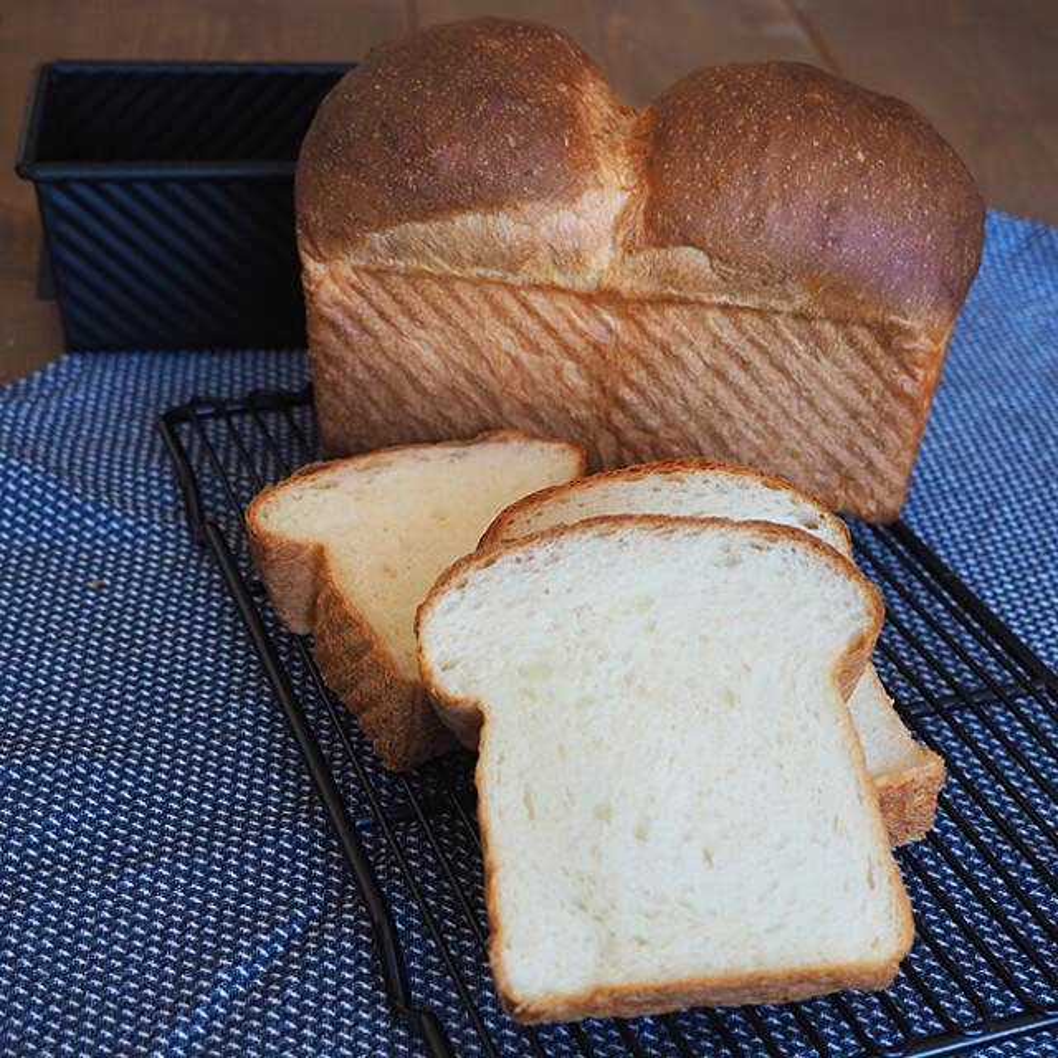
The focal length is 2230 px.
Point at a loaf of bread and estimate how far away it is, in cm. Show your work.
Location: (633, 258)
Edges: (301, 214), (961, 303)
Size in pixels = sqrt((961 - 301)^2 + (303 - 214)^2) = 666 px
Physical size ≈ 20.9 cm
Depth = focal length * physical size / size in pixels = 2230 * 20.9 / 666 = 70.0 cm
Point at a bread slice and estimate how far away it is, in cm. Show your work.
Location: (667, 764)
Edges: (582, 526), (756, 1002)
Size in pixels = sqrt((756 - 582)^2 + (1002 - 526)^2) = 507 px
Physical size ≈ 13.3 cm
Depth = focal length * physical size / size in pixels = 2230 * 13.3 / 507 = 58.5 cm
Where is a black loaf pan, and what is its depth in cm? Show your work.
Location: (172, 199)
Edges: (152, 63), (192, 347)
Size in pixels = sqrt((192 - 152)^2 + (347 - 63)^2) = 287 px
Physical size ≈ 10.7 cm
Depth = focal length * physical size / size in pixels = 2230 * 10.7 / 287 = 83.1 cm
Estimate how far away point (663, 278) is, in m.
0.697
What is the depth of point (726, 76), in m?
0.700
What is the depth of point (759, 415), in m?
0.725
